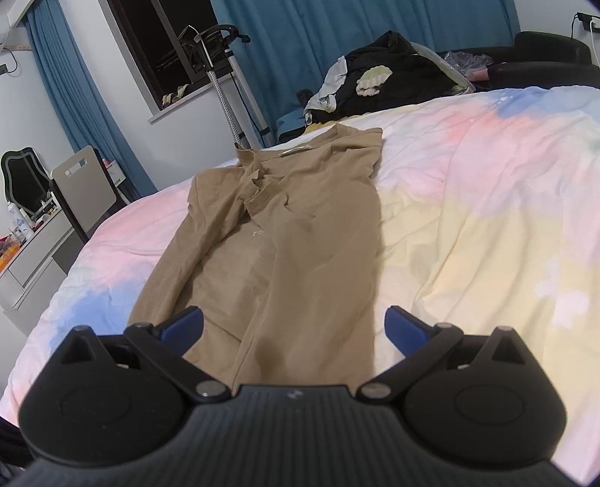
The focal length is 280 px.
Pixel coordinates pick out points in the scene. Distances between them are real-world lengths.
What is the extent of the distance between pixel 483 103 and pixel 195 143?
1.636 m

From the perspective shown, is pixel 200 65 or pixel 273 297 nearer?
pixel 273 297

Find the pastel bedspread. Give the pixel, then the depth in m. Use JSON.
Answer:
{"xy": [487, 209], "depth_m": 0.240}

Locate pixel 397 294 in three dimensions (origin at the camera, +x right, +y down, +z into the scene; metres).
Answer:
(0.086, 0.043, 0.217)

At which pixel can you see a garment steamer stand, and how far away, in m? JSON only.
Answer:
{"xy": [224, 106], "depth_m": 1.107}

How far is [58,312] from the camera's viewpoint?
0.418 meters

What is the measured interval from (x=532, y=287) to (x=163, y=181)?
2.064 meters

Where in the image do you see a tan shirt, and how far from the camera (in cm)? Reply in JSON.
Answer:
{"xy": [293, 239], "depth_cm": 28.2}

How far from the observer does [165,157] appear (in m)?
1.716

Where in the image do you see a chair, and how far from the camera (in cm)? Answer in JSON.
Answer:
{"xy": [84, 187], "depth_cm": 103.0}

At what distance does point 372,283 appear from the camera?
0.225 metres

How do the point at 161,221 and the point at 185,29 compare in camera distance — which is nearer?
the point at 161,221

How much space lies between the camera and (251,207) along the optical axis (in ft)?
1.224

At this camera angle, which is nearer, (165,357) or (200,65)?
(165,357)

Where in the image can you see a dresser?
[26,262]

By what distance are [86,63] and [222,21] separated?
3.602 ft

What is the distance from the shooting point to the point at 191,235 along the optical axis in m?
0.402

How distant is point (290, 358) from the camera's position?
190 mm

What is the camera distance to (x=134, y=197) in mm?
1754

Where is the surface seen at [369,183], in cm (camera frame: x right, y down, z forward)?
(9.3, -7.1, 32.8)

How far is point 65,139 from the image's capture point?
1447mm

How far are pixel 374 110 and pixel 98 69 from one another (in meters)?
1.795
